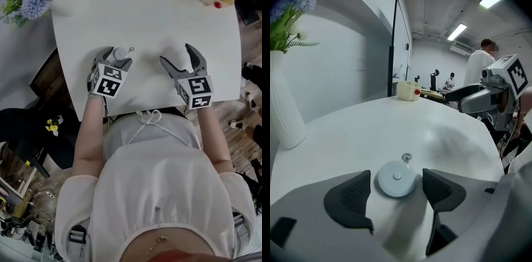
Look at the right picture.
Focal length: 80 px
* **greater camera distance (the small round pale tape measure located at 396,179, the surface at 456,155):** surface at 456,155
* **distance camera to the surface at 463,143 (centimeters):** 18.1
